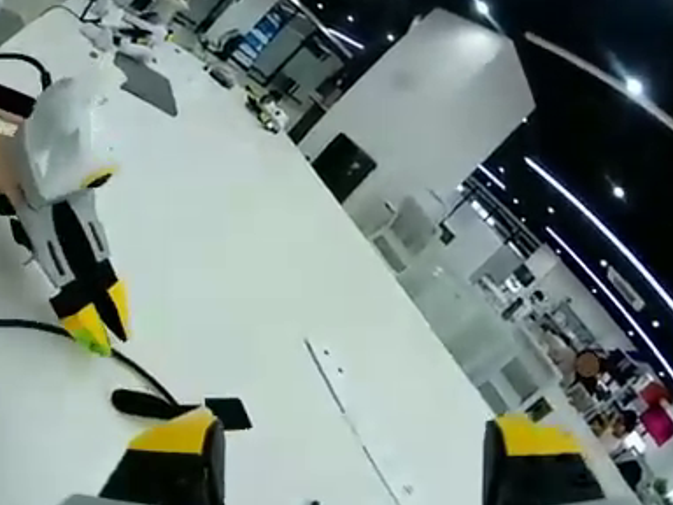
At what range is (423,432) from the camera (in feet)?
1.823

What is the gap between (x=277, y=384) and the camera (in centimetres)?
41.1

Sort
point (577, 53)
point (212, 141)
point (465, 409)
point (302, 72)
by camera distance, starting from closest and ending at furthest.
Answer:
point (465, 409) → point (212, 141) → point (577, 53) → point (302, 72)

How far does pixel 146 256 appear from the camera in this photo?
1.309 ft

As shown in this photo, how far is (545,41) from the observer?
2301 millimetres

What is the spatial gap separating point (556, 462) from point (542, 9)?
11.320 ft

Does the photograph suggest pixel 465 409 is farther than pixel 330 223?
No

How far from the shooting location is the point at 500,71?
9.139ft

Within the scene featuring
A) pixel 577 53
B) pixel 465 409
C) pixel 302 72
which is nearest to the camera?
pixel 465 409

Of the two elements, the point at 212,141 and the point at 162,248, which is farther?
the point at 212,141

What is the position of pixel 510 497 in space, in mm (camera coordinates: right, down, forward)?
(38, 54, 61)

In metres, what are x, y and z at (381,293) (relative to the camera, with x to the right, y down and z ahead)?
(0.115, 0.107, 0.947)

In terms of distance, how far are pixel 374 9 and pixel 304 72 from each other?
133.0 centimetres

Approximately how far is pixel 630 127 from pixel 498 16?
1640 millimetres

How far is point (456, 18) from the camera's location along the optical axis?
9.549 ft

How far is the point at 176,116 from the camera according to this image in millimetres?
797

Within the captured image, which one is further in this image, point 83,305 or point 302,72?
point 302,72

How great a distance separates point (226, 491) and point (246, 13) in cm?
559.9

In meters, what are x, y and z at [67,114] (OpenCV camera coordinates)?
(-0.171, -0.085, 0.175)

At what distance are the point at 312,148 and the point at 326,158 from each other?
22.74 inches

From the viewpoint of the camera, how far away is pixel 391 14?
401.9 centimetres

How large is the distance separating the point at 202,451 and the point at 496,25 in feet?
12.205

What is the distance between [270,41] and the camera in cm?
438.7
